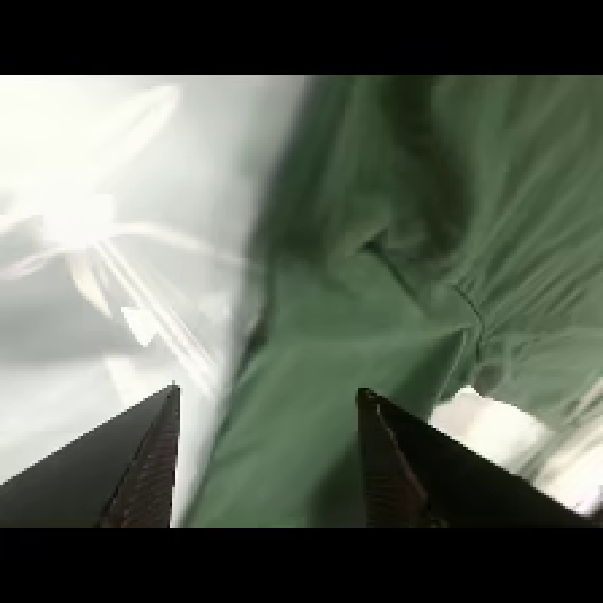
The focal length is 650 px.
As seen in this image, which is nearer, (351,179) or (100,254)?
(100,254)

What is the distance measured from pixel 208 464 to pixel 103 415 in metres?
0.070

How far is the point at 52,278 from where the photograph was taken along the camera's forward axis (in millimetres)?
141

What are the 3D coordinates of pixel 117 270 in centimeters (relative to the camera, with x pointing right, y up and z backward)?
(-3.8, 1.0, -15.1)

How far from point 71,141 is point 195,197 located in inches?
1.38

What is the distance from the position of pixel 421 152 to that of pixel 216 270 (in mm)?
76

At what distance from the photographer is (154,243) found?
0.153 meters

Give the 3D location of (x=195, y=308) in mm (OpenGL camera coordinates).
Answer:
(-24, 1, -178)

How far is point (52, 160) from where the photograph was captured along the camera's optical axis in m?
0.124

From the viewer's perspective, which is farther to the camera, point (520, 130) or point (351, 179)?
point (520, 130)

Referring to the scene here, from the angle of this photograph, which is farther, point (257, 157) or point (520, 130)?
point (520, 130)

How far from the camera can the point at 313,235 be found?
19.1 cm

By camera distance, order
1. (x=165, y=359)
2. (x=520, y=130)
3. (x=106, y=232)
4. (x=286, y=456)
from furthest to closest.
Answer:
(x=286, y=456) > (x=520, y=130) > (x=165, y=359) > (x=106, y=232)

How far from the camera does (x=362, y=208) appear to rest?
0.198 meters

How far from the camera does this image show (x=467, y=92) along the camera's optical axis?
194mm

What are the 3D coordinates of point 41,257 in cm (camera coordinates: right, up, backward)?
(-5.0, 1.2, -13.6)

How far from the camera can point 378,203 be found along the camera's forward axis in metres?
0.202

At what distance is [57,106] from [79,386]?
7.8cm

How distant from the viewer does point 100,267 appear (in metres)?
0.148

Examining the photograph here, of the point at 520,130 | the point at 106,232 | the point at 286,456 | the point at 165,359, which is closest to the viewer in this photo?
the point at 106,232

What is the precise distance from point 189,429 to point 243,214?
86 millimetres

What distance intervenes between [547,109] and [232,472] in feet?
0.599

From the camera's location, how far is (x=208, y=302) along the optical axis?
18.0 cm
